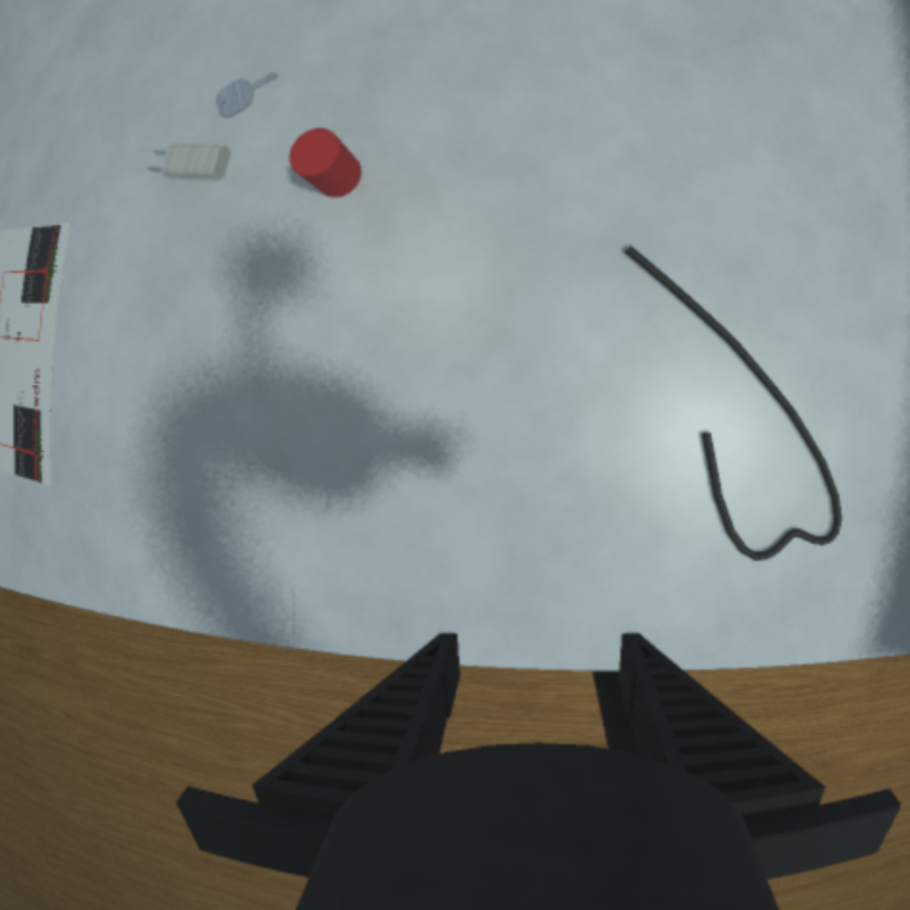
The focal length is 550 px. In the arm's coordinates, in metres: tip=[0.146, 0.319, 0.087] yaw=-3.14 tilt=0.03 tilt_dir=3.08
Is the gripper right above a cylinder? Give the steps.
Cylinder: pixel (325, 163)
Going straight down, the gripper lands at: (531, 497)
Gap right in the image ≈ -0.111 m
Gap up in the image ≈ 0.193 m
Image right, in the arm's axes = (cos(yaw), sin(yaw)) = (cos(-3.14), sin(-3.14)) = (-1.000, -0.002)
Image up, in the arm's axes = (-sin(yaw), cos(yaw)) = (0.002, -1.000)
Move = gap right × image right + gap up × image up = -0.111 × (-1.000, -0.002) + 0.193 × (0.002, -1.000) = (0.111, -0.193) m
New position = tip + move = (0.146, 0.319) + (0.111, -0.193) = (0.257, 0.126) m
Length of the move = √(0.111² + (-0.193)²) = 0.223 m
Lined up (within 0.02 m)? 0.223 ≥ 0.02, so no
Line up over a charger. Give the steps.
Charger: pixel (193, 161)
Going straight down, the gripper lands at: (531, 497)
Gap right in the image ≈ -0.219 m
Gap up in the image ≈ 0.225 m
Image right, in the arm's axes = (cos(yaw), sin(yaw)) = (cos(-3.14), sin(-3.14)) = (-1.000, -0.002)
Image up, in the arm's axes = (-sin(yaw), cos(yaw)) = (0.002, -1.000)
Move = gap right × image right + gap up × image up = -0.219 × (-1.000, -0.002) + 0.225 × (0.002, -1.000) = (0.219, -0.225) m
New position = tip + move = (0.146, 0.319) + (0.219, -0.225) = (0.365, 0.094) m
Length of the move = √(0.219² + (-0.225)²) = 0.314 m
Already lined up (within 0.02 m)? 0.314 ≥ 0.02, so no
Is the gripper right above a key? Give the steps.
Key: pixel (239, 96)
Going straight down, the gripper lands at: (531, 497)
Gap right in the image ≈ -0.196 m
Gap up in the image ≈ 0.275 m
Image right, in the arm's axes = (cos(yaw), sin(yaw)) = (cos(-3.14), sin(-3.14)) = (-1.000, -0.002)
Image up, in the arm's axes = (-sin(yaw), cos(yaw)) = (0.002, -1.000)
Move = gap right × image right + gap up × image up = -0.196 × (-1.000, -0.002) + 0.275 × (0.002, -1.000) = (0.197, -0.275) m
New position = tip + move = (0.146, 0.319) + (0.197, -0.275) = (0.343, 0.044) m
Length of the move = √(0.197² + (-0.275)²) = 0.338 m
Lined up (within 0.02 m)? 0.338 ≥ 0.02, so no
